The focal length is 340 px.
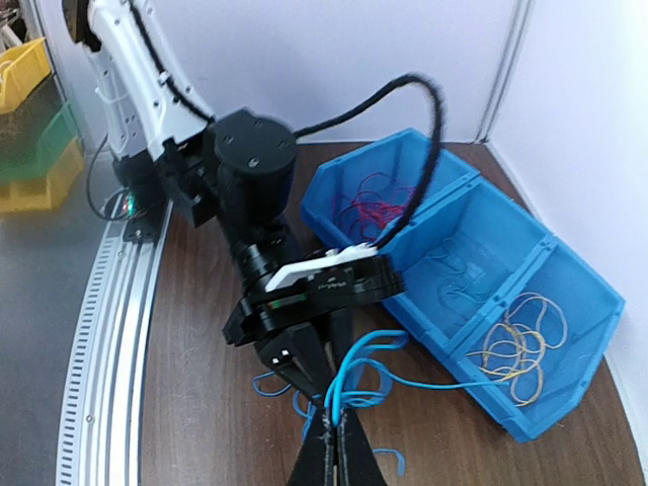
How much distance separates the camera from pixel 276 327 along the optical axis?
22.2 centimetres

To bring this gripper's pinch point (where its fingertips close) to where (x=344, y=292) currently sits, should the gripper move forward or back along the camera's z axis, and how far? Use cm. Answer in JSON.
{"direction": "forward", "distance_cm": 9.4}

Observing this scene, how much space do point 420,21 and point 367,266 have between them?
0.629 meters

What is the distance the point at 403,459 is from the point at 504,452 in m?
0.137

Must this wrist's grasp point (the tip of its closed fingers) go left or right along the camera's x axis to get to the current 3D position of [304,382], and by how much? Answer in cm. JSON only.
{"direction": "left", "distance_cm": 2.1}

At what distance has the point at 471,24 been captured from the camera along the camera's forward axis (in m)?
0.590

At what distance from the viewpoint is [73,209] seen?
0.565 m

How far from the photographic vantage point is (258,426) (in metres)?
0.363

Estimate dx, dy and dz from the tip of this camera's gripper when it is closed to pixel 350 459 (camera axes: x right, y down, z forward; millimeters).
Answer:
(3, -7, -27)

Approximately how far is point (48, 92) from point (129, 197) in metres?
0.302

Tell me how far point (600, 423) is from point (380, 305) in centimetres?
40.3

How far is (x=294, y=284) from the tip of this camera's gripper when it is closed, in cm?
15.2

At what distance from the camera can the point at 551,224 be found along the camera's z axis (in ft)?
2.007

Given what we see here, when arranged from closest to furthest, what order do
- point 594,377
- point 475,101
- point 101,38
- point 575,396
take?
1. point 101,38
2. point 575,396
3. point 594,377
4. point 475,101

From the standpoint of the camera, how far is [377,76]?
672mm

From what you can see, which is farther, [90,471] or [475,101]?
[475,101]

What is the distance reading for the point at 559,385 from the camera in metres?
0.345

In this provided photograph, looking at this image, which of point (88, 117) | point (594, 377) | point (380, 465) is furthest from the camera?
point (88, 117)

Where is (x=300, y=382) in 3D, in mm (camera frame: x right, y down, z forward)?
(-22, 109, 250)

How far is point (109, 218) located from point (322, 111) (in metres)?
0.493

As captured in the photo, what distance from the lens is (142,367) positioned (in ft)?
1.293

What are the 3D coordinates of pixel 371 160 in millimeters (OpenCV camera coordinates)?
(68, -130, 546)

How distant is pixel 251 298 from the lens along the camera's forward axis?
0.226 metres

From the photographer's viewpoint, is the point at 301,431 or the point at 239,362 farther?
the point at 239,362

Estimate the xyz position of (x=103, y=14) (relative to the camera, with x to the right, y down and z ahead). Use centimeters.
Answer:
(-20.3, -20.4, 21.6)

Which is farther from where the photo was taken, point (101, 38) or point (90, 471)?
point (90, 471)

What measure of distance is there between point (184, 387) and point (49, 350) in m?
0.242
